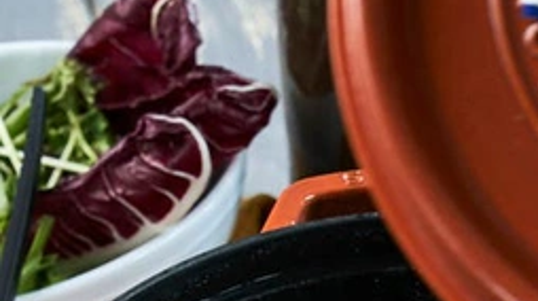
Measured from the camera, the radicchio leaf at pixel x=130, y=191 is 117.4 centimetres away.
